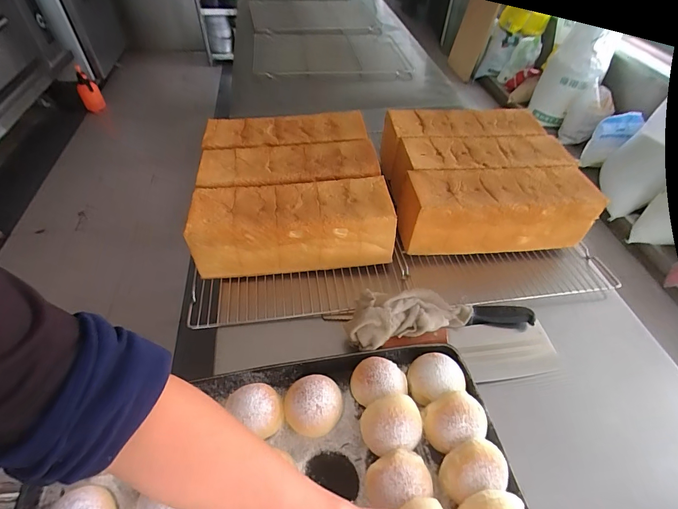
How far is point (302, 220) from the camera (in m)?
0.602
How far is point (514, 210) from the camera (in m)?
0.651
